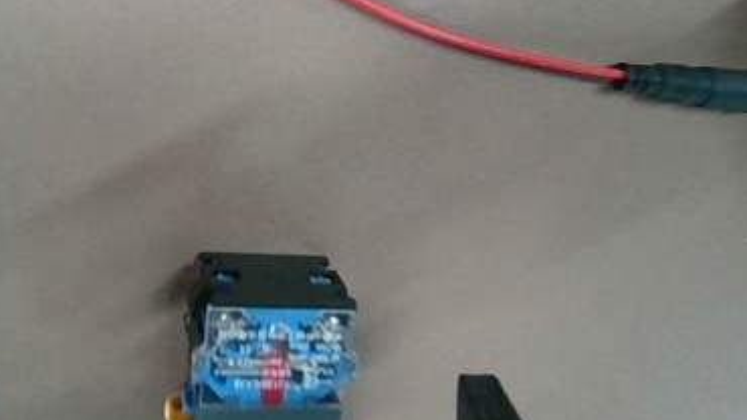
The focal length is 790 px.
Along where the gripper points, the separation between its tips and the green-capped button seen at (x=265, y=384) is 8 mm.
